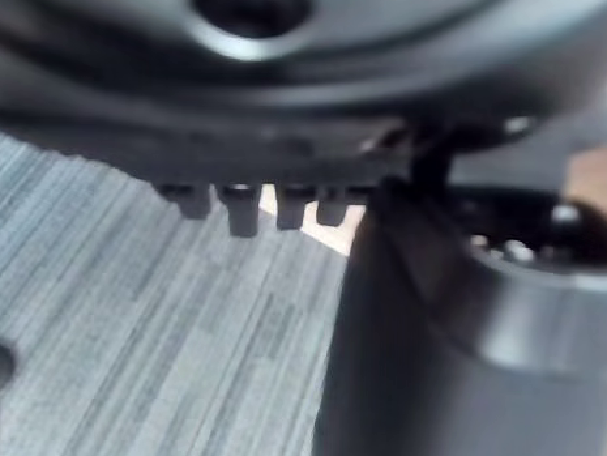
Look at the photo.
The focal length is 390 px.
nearer the camera? the spot at <210, 175> or the spot at <0, 238> -> The spot at <210, 175>
nearer the camera? the spot at <221, 329> or the spot at <75, 328> -> The spot at <75, 328>
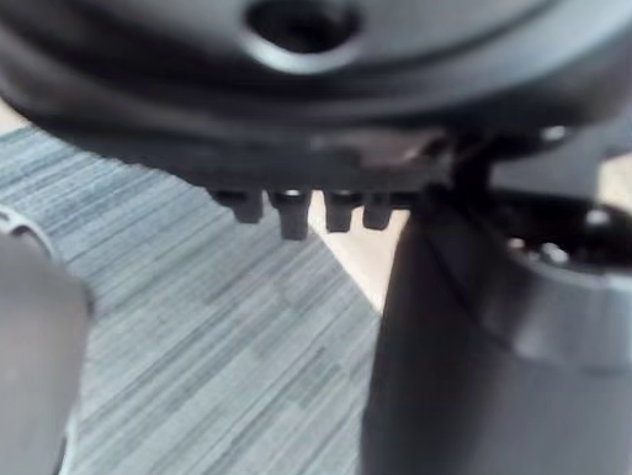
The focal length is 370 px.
nearer the camera? the spot at <205, 425> or the spot at <299, 146> -> The spot at <299, 146>
